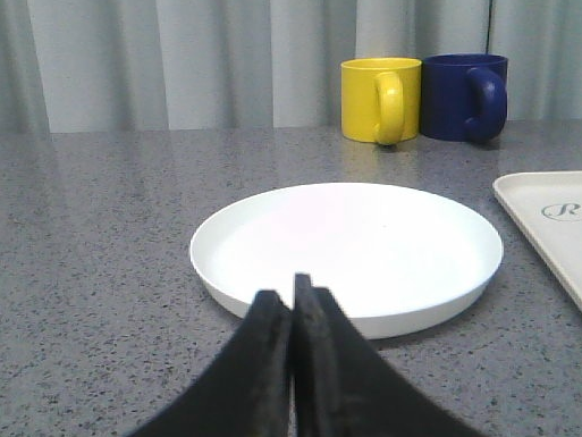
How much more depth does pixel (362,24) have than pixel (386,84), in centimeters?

9.0cm

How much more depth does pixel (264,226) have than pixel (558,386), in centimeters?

16.2cm

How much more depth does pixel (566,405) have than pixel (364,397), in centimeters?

15.3cm

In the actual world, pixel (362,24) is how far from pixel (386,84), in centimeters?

13.0cm

